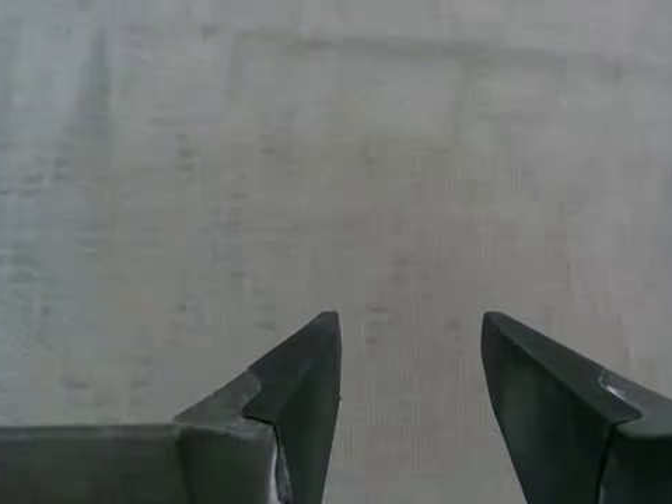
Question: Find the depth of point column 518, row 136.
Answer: 7.6 inches

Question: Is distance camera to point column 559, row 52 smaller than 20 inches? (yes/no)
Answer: yes

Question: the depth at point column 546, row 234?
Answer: 7.1 inches

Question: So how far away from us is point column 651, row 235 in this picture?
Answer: 7.4 inches

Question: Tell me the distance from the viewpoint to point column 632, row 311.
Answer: 7.0 inches

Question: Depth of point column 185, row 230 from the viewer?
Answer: 6.7 inches

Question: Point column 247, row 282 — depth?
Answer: 6.5 inches

